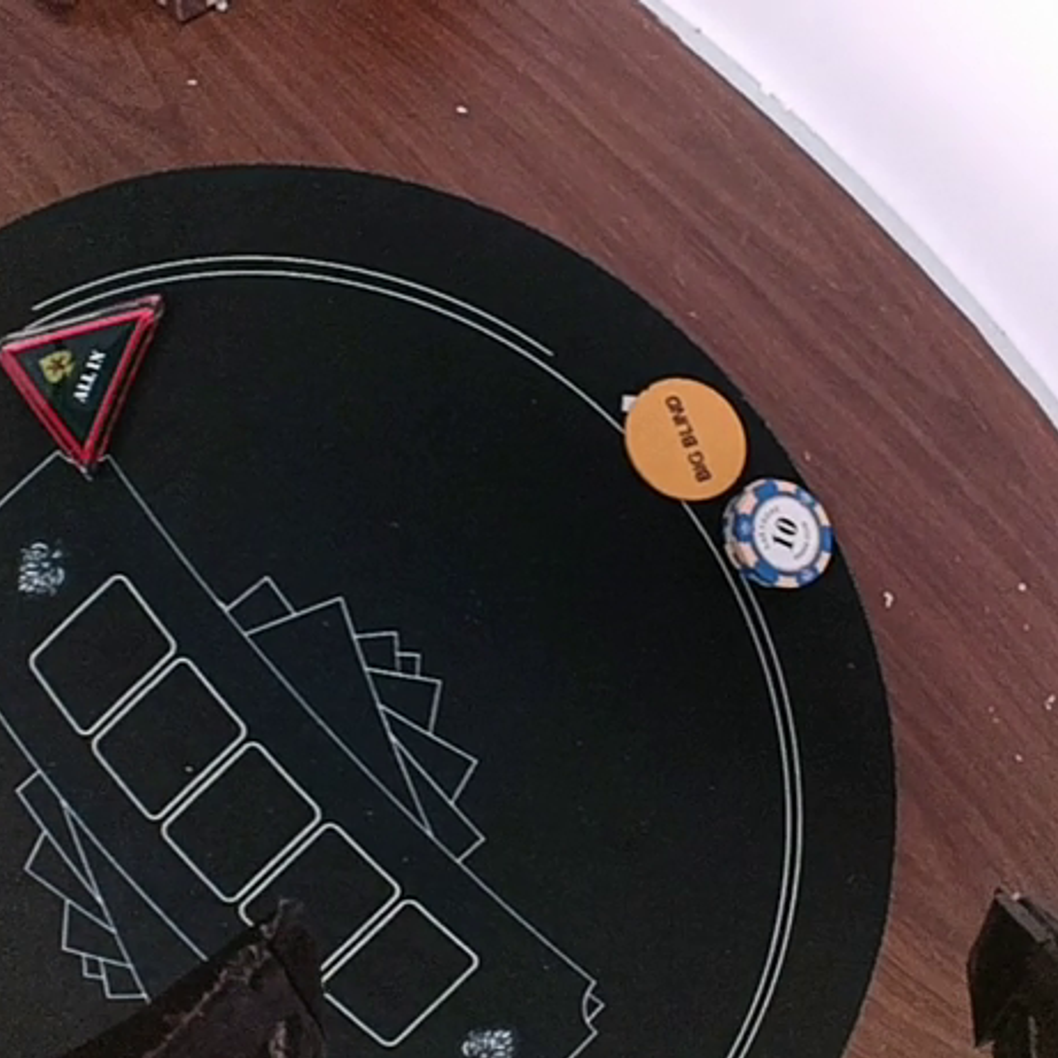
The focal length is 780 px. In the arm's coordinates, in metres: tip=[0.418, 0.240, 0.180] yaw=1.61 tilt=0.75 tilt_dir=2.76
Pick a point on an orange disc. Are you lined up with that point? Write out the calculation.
Orange disc: at (685, 430)
Going straight down, the gripper lands at: (476, 835)
Offset right in the picture ≈ 0.074 m
Offset up in the picture ≈ 0.147 m
Picture right, in the arm's axes = (cos(yaw), sin(yaw)) = (cos(1.61), sin(1.61)) = (-0.039, 0.999)
Picture up, in the arm's axes = (-sin(yaw), cos(yaw)) = (-0.999, -0.039)
Move = offset right * picture right + offset up * picture up = 0.074 * (-0.039, 0.999) + 0.147 * (-0.999, -0.039) = (-0.150, 0.068) m
Goal = tip + move = (0.418, 0.240) + (-0.150, 0.068) = (0.268, 0.308) m
Length of the move = sqrt((-0.150)^2 + 0.068^2) = 0.165 m
Lined up (within 0.02 m)? 0.165 >= 0.02, so no
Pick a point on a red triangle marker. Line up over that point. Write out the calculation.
Red triangle marker: at (72, 368)
Going straight down, the gripper lands at: (476, 835)
Offset right in the picture ≈ -0.154 m
Offset up in the picture ≈ 0.146 m
Picture right, in the arm's axes = (cos(yaw), sin(yaw)) = (cos(1.61), sin(1.61)) = (-0.039, 0.999)
Picture up, in the arm's axes = (-sin(yaw), cos(yaw)) = (-0.999, -0.039)
Move = offset right * picture right + offset up * picture up = -0.154 * (-0.039, 0.999) + 0.146 * (-0.999, -0.039) = (-0.140, -0.160) m
Goal = tip + move = (0.418, 0.240) + (-0.140, -0.160) = (0.278, 0.080) m
Length of the move = sqrt((-0.140)^2 + (-0.160)^2) = 0.213 m
Already lined up (within 0.02 m)? 0.213 >= 0.02, so no
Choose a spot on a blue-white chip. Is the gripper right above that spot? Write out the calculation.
Blue-white chip: at (776, 526)
Going straight down, the gripper lands at: (476, 835)
Offset right in the picture ≈ 0.104 m
Offset up in the picture ≈ 0.108 m
Picture right, in the arm's axes = (cos(yaw), sin(yaw)) = (cos(1.61), sin(1.61)) = (-0.039, 0.999)
Picture up, in the arm's axes = (-sin(yaw), cos(yaw)) = (-0.999, -0.039)
Move = offset right * picture right + offset up * picture up = 0.104 * (-0.039, 0.999) + 0.108 * (-0.999, -0.039) = (-0.112, 0.100) m
Goal = tip + move = (0.418, 0.240) + (-0.112, 0.100) = (0.306, 0.340) m
Length of the move = sqrt((-0.112)^2 + 0.100^2) = 0.150 m
Lined up (within 0.02 m)? 0.150 >= 0.02, so no
